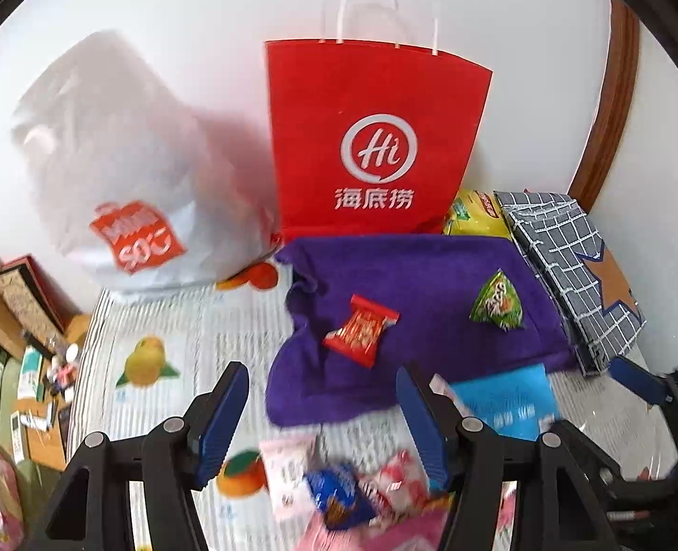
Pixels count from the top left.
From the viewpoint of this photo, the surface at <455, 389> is 0.22 m away.
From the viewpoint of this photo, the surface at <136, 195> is 0.21 m away.
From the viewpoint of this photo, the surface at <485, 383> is 0.22 m away.
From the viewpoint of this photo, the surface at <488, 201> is 0.45 m away.
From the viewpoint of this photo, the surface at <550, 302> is 0.31 m away.
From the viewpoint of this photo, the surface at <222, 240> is 0.30 m away.
